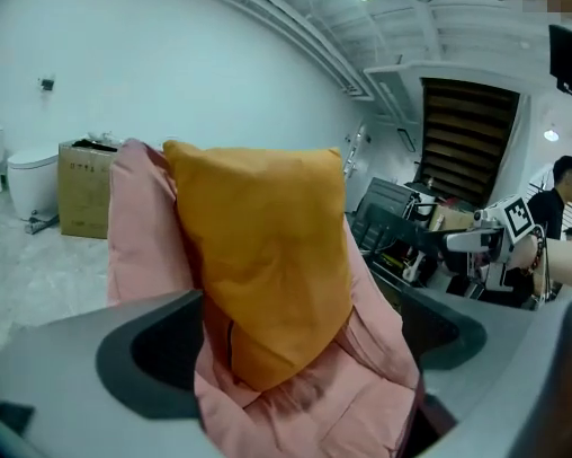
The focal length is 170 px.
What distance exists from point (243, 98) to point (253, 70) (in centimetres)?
38.6

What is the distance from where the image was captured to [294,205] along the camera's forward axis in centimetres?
25.2

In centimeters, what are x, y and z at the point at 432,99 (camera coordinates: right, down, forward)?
(203.3, -177.9, 145.1)

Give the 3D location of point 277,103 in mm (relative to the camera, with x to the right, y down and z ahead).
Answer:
(-148, -1656, 1906)

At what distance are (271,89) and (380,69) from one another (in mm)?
1453

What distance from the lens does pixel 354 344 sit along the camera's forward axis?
451 mm

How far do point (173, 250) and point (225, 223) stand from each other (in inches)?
3.03

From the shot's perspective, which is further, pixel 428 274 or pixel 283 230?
pixel 428 274

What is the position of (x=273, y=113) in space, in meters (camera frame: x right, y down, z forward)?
(-0.202, -1.518, 1.953)

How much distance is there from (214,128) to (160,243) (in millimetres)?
2034

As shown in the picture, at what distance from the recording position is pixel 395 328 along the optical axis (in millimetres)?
412

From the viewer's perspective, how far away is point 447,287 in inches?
50.65

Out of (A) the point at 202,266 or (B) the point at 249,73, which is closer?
(A) the point at 202,266

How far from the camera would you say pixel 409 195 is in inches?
57.67

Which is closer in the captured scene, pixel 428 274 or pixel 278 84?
pixel 428 274

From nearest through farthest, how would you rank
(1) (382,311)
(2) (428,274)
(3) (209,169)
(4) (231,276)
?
1. (3) (209,169)
2. (4) (231,276)
3. (1) (382,311)
4. (2) (428,274)

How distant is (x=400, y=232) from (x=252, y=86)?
7.330 feet

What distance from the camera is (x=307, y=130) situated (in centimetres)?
233.8

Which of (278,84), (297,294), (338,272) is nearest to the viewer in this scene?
(297,294)

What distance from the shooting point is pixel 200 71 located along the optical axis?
4.235 ft

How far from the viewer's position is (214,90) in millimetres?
1479

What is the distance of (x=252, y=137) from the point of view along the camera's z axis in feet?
6.534

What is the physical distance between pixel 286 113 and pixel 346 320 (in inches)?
96.61
